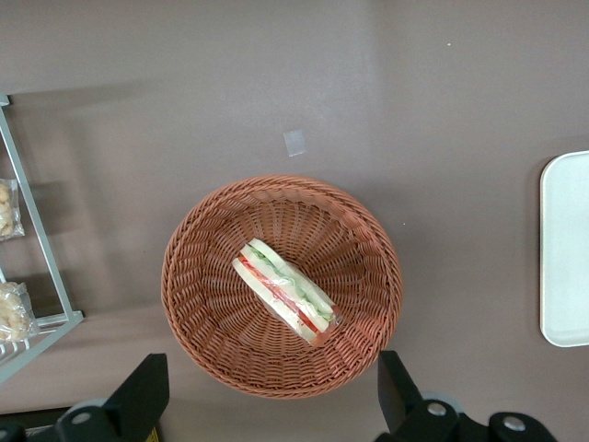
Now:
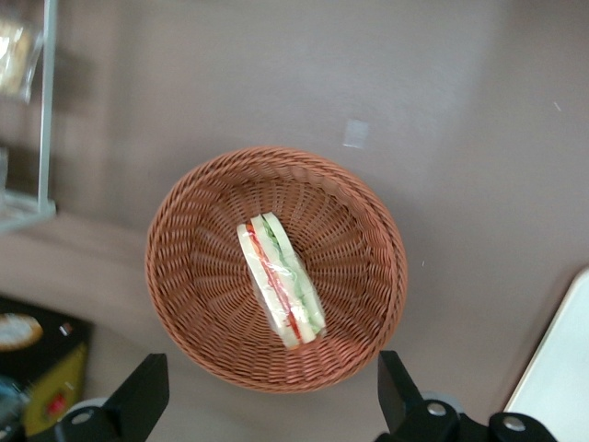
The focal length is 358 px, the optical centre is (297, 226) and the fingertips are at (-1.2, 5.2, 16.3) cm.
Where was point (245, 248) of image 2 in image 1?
[244, 276]
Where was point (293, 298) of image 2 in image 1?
[298, 299]
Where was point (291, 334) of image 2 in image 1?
[308, 330]
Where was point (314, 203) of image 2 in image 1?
[287, 214]
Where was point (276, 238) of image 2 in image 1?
[266, 257]
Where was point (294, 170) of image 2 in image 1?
[256, 195]
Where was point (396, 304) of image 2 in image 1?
[392, 268]
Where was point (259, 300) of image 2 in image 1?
[275, 315]
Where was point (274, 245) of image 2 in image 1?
[267, 263]
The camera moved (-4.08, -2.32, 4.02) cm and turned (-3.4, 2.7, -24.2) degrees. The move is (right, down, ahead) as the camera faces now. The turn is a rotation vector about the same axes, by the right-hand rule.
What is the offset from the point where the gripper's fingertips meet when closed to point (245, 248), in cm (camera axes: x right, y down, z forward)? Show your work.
In image 1: (244, 276)
Lens distortion: small
With the camera's turn undone = (244, 276) rotated by (3.4, -2.7, 24.2) degrees = (216, 226)
Shift in x = 216 - 245 = -29 px
Pixels from centre = 216 - 297 = -81 px
Depth = (focal length * move right - pixels from centre * move ahead) / shift = (358 * (-4.08) - (-81) * 4.02) / (-29) = (-1460.64 - (-325.62)) / (-29) = -1135.02 / (-29) = 39.1 cm
Right of the camera = (x - centre x) * depth / focal length = (245 - 297) * 39.1 / 358 = -5.7 cm
Down from the camera = (y - centre y) * depth / focal length = (248 - 226) * 39.1 / 358 = 2.4 cm
Offset = (right, down, depth) - fingertips = (-5.7, 2.4, 39.1) - (-1.2, 5.2, 16.3) = (-4.5, -2.8, 22.8) cm
Between the fingers? no
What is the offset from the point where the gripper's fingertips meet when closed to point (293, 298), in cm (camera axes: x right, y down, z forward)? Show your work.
In image 1: (298, 299)
Lens distortion: small
With the camera's turn undone = (298, 299) rotated by (3.4, -2.7, 24.2) degrees = (256, 268)
Shift in x = 256 - 293 = -37 px
Pixels from centre = 256 - 297 = -41 px
Depth = (focal length * move right - pixels from centre * move ahead) / shift = (358 * (-4.08) - (-41) * 4.02) / (-37) = (-1460.64 - (-164.82)) / (-37) = -1295.82 / (-37) = 35.0 cm
Right of the camera = (x - centre x) * depth / focal length = (293 - 297) * 35.0 / 358 = -0.4 cm
Down from the camera = (y - centre y) * depth / focal length = (298 - 226) * 35.0 / 358 = 7.0 cm
Offset = (right, down, depth) - fingertips = (-0.4, 7.0, 35.0) - (-1.2, 5.2, 16.3) = (0.8, 1.8, 18.7) cm
Between the fingers? no
